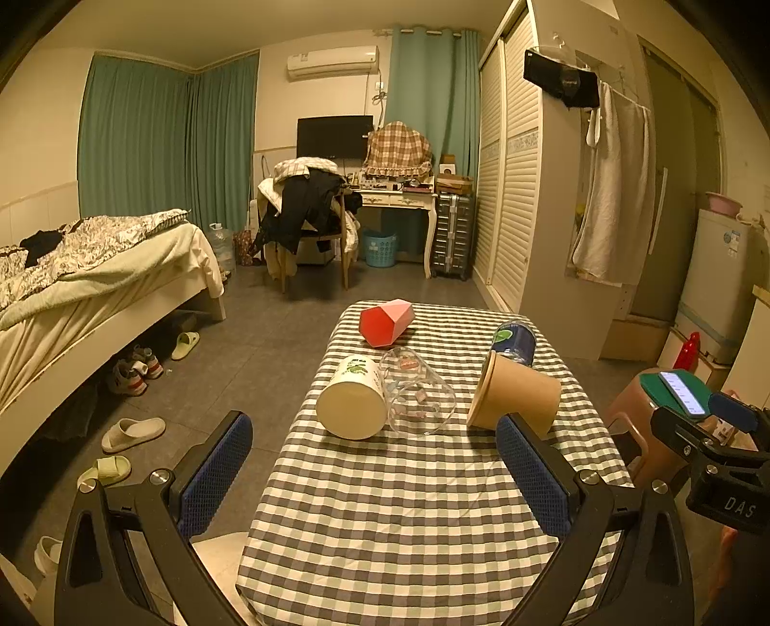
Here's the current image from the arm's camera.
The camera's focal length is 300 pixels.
[INFO] true width of the red cup at (388, 321): 62 mm
[INFO] straight-line distance the red cup at (388, 321) to the checked bench at (414, 520): 284 mm
[INFO] farther target (the red cup at (388, 321), the white cup at (353, 397)): the red cup
[INFO] closest between the blue cup at (515, 339) and the brown paper cup at (515, 397): the brown paper cup
